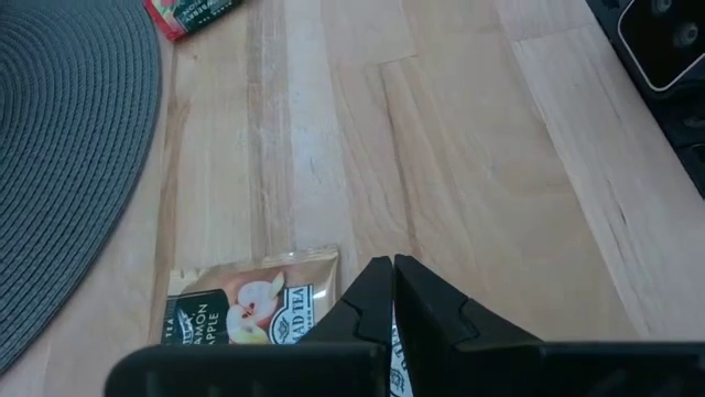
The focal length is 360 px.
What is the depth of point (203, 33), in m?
0.216
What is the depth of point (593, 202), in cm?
14.2
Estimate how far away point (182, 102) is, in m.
0.197
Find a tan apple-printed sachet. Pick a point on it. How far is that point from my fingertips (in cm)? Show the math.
Where the fingertips would meet: at (388, 264), depth ≈ 11.0 cm
Tan apple-printed sachet: at (243, 303), depth ≈ 14.9 cm
Forward = object depth - fingertip depth = 14.9 - 11.0 = 3.9 cm
Right of the fingertips ≈ -5.7 cm
Down from the fingertips ≈ 2.3 cm
Distance = √(forward² + right² + down²) = √(3.9² + (-5.7)² + 2.3²) = 7.3 cm
